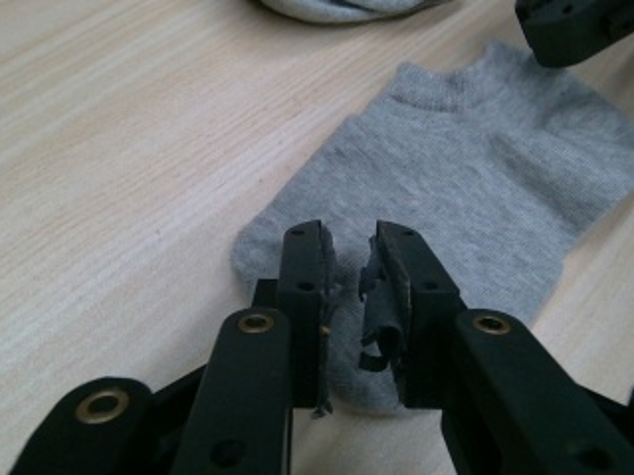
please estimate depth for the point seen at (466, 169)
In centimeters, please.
about 13.7 cm
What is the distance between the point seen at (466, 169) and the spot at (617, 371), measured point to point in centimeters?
about 7.2 cm
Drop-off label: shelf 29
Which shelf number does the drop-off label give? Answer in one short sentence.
The label gives shelf 29.
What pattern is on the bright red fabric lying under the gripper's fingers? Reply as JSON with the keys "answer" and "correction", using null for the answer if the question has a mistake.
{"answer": null, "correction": "The fabric under the fingers is grey, not bright red."}
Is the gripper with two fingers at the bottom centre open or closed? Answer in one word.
Open
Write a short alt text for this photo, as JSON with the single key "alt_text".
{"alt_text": "Black gripper fingers over a piece of grey knitted fabric on a pale wood-grain surface."}
